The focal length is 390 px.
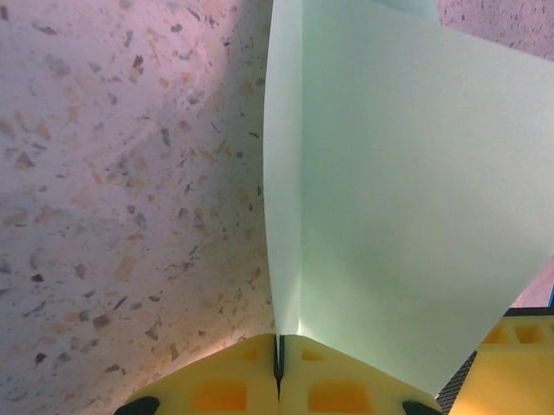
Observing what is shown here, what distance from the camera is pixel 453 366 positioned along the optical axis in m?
0.105

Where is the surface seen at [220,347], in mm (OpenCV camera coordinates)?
(-15, 37, 101)

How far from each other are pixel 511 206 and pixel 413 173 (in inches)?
0.87

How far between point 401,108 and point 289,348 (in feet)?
0.192

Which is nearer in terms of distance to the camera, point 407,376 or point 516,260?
point 516,260

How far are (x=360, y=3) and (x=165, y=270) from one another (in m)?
0.073

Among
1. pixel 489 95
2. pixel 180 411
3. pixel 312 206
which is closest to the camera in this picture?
pixel 180 411

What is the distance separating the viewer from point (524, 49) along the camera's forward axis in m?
0.212

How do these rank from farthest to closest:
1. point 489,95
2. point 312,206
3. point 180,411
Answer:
point 312,206, point 489,95, point 180,411

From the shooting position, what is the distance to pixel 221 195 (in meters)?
0.090

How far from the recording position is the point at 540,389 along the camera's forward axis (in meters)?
0.118

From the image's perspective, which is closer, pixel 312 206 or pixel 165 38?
pixel 165 38

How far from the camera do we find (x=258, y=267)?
0.342 feet

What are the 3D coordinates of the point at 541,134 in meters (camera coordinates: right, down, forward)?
(0.054, -0.015, 0.079)

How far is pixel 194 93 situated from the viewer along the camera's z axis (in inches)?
3.15

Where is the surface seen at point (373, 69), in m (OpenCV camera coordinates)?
(0.022, -0.031, 0.088)

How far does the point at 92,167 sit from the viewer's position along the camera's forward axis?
0.069 m

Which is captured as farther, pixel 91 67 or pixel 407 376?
pixel 407 376

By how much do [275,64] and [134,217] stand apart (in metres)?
0.046

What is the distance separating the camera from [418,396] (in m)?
0.063

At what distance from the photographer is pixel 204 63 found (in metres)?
0.080

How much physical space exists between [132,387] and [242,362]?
0.029 metres

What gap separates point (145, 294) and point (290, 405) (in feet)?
0.129
